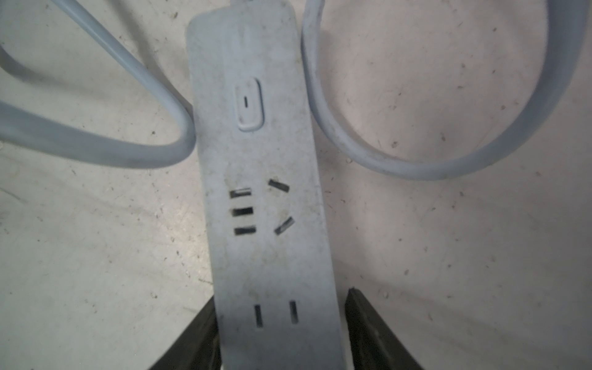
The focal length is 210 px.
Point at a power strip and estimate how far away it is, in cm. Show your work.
Pixel: (256, 160)
Edge pixels: (204, 197), (319, 182)
Size in pixels = √((319 − 204)² + (197 − 182)²) = 116 px
Actual size ≈ 4.5 cm
Depth = focal length × actual size ÷ size in pixels = 210 × 4.5 ÷ 116 = 8.1 cm
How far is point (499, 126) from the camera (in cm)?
9.3
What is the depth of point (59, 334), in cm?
10.8
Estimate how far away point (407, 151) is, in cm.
9.6
